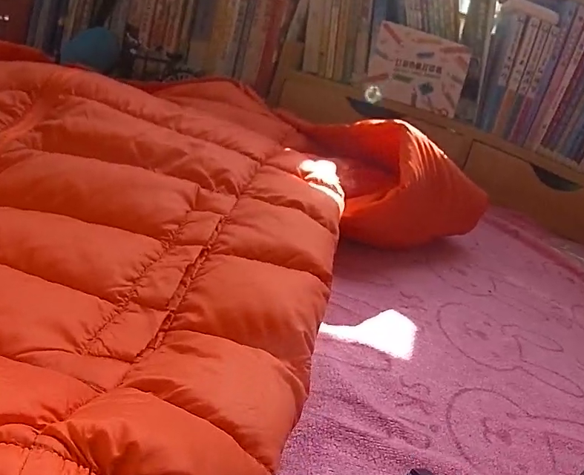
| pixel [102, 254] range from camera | 228 millimeters. |
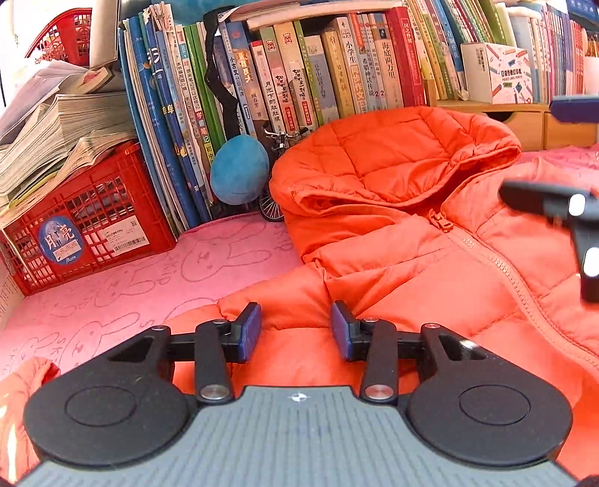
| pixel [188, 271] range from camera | 272 millimeters. |
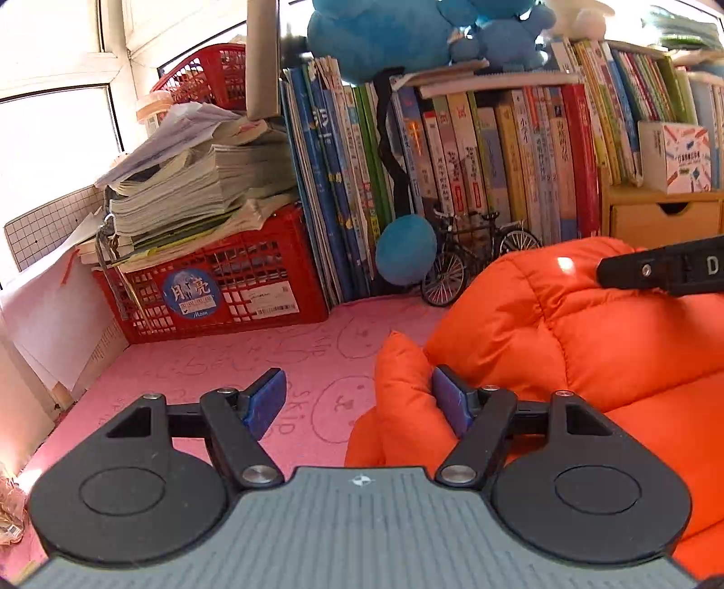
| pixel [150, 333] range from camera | 454 millimeters. |
